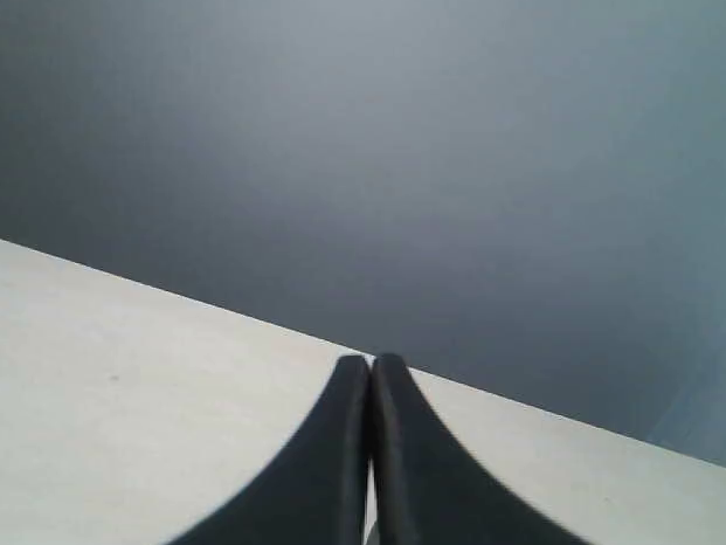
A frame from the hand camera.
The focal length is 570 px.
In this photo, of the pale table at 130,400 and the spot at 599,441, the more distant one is the spot at 599,441.
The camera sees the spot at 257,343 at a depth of 69.1 cm.
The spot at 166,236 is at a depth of 100.2 cm.
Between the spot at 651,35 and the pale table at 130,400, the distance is 99.5 cm.
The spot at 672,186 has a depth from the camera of 110.6 cm.
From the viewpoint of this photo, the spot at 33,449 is 40.9 cm away.
